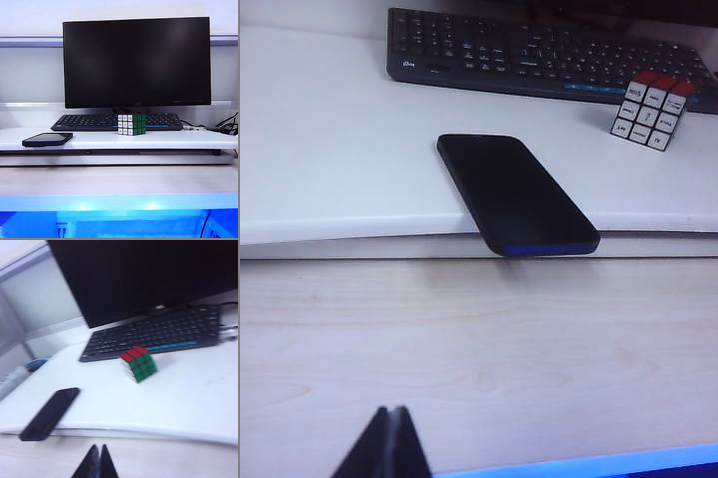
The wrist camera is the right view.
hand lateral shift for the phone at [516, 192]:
Right: 6.5cm
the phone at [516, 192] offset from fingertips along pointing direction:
25.2cm
